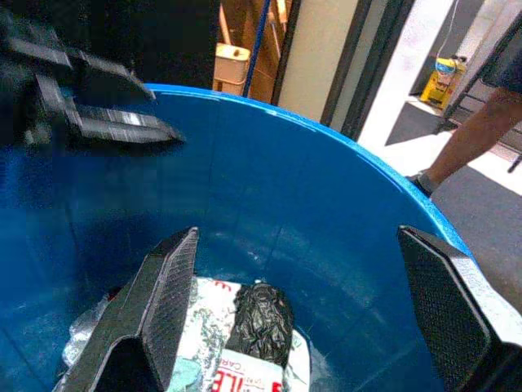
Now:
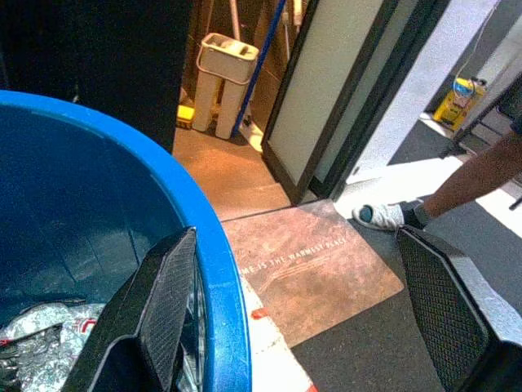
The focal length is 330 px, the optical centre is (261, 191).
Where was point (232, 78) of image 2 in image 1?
[229, 80]
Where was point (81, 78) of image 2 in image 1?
[136, 55]
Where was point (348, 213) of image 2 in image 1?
hidden
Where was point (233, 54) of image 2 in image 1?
[227, 56]
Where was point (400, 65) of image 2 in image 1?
[386, 43]
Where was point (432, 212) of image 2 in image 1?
[436, 179]
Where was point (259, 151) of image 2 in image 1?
hidden
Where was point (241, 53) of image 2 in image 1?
[233, 55]
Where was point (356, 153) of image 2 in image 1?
[356, 133]
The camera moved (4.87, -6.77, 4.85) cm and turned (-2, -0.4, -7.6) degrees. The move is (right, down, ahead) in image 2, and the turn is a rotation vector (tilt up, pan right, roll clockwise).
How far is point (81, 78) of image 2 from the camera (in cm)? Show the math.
In image 1: (136, 55)
Lens distortion: small
Corrected for the turn = (136, 55) rotated by (2, 0.4, 7.6) degrees = (157, 26)
Disparity in x = 157 - 81 = 76 px
Pixels from centre = 157 - 261 = -104 px
Depth = (focal length * move right - pixels from centre * move ahead) / disparity = (330 * 4.87 - (-104) * 4.85) / 76 = (1607.1 - (-504.4)) / 76 = 2111.5 / 76 = 27.8 cm
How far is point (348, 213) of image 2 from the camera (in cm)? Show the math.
In image 1: hidden, so can't triangulate
Estimated depth ~ 113.3 cm
